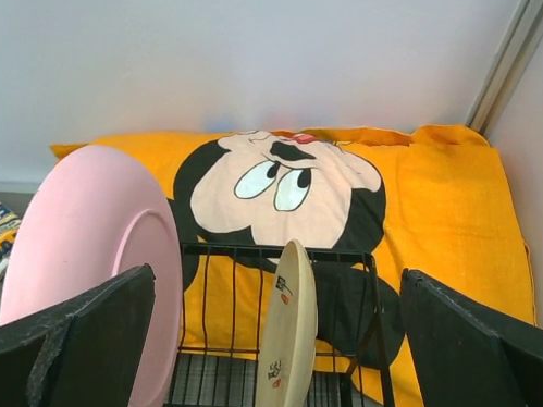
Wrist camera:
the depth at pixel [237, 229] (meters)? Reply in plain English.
The range from the camera to pixel [237, 229] is 0.497 meters.
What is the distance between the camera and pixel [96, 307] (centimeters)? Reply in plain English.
In camera coordinates, pixel [96, 307] has a depth of 10.5 centimeters.
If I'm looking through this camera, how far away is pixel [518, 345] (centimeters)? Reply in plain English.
In camera coordinates, pixel [518, 345] has a depth of 7.7 centimeters.
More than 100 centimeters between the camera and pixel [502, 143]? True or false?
false
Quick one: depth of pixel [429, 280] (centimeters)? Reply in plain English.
Relative to the camera, pixel [429, 280] sits at a depth of 12.3 centimeters.
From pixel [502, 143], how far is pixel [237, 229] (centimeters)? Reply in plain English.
A straight line from pixel [502, 143] to pixel [237, 229] would be 39.4 centimeters long.
